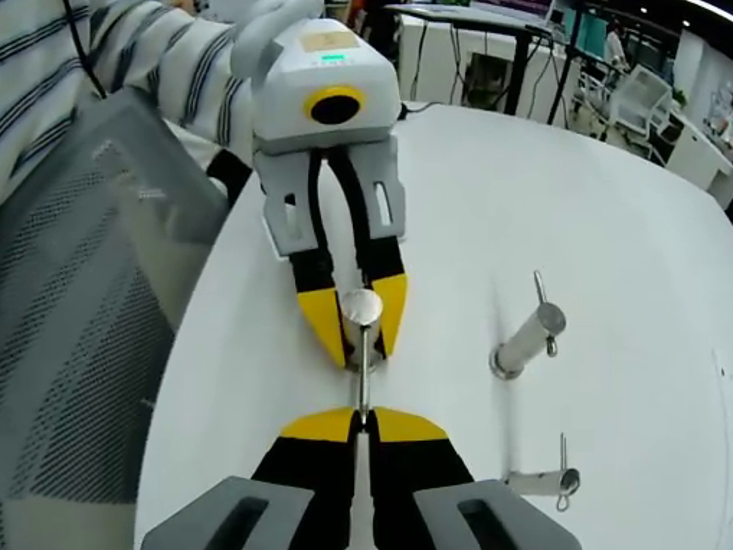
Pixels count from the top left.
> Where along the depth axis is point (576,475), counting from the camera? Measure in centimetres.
About 9.0 centimetres
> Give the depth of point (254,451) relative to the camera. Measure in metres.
About 0.153 metres
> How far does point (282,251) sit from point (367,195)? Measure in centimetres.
About 5.7 centimetres
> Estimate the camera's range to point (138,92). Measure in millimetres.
About 182 millimetres
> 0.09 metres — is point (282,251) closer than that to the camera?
No
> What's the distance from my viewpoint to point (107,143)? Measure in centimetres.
About 16.3 centimetres
